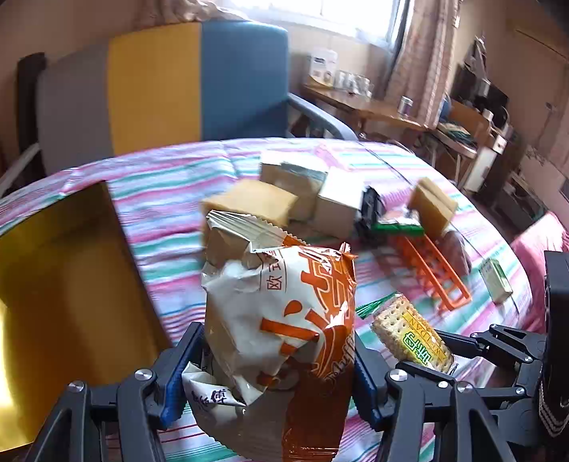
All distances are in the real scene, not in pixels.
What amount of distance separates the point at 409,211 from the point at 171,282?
0.311m

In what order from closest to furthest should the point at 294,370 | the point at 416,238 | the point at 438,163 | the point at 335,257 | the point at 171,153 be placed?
1. the point at 294,370
2. the point at 335,257
3. the point at 416,238
4. the point at 171,153
5. the point at 438,163

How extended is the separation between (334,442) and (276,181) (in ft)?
0.923

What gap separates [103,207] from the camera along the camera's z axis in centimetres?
26.2

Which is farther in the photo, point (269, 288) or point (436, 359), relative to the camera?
point (436, 359)

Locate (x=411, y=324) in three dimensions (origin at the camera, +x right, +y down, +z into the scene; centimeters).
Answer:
(11.1, 7.7, 18.1)

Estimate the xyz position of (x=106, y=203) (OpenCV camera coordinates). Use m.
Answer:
(-0.232, -0.044, 0.261)

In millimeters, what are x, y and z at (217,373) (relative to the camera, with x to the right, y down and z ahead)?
(-26, 56, 83)

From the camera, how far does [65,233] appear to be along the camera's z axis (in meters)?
0.234

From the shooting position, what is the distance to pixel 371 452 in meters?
0.126

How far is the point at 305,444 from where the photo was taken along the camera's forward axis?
0.076 m

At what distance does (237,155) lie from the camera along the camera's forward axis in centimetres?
43.8

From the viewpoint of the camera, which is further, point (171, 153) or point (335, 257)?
point (171, 153)

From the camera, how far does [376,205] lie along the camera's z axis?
0.309 meters

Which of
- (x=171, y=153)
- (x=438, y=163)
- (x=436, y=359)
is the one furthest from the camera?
(x=438, y=163)

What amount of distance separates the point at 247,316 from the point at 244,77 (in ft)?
3.291

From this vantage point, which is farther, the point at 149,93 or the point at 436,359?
the point at 149,93

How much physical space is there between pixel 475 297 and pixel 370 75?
1521mm

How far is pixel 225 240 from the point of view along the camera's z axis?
0.320ft

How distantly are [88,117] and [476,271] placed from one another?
123.5 centimetres

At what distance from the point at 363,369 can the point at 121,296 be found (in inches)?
8.73

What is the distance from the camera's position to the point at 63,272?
0.197 metres

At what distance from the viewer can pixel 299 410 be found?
0.075 metres
